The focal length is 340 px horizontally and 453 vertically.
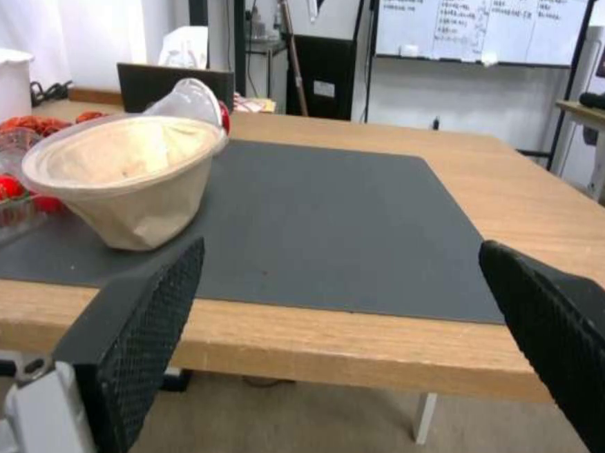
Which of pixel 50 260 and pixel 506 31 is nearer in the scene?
pixel 50 260

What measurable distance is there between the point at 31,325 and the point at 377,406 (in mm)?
1078

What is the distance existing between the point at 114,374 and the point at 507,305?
10.8cm

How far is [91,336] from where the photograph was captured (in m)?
0.068

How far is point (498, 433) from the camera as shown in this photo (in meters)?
1.053

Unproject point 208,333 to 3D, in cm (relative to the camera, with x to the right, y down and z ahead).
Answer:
(-6.4, 5.5, 23.0)

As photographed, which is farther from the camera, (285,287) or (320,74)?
(320,74)

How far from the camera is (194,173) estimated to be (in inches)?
11.63

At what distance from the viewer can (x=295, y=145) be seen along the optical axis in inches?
23.91

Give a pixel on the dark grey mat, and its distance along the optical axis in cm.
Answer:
(338,217), 38.0 cm

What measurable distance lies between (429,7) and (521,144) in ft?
4.331

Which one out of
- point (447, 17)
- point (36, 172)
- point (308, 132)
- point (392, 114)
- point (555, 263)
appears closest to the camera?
point (36, 172)

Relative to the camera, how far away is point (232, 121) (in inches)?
28.79

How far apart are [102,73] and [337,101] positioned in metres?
2.172

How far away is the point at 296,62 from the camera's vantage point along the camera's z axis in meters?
2.643

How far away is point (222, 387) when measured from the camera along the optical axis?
3.752 feet

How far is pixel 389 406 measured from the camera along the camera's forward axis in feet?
3.701

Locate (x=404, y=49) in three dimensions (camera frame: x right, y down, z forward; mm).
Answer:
(742, -961, 2413)
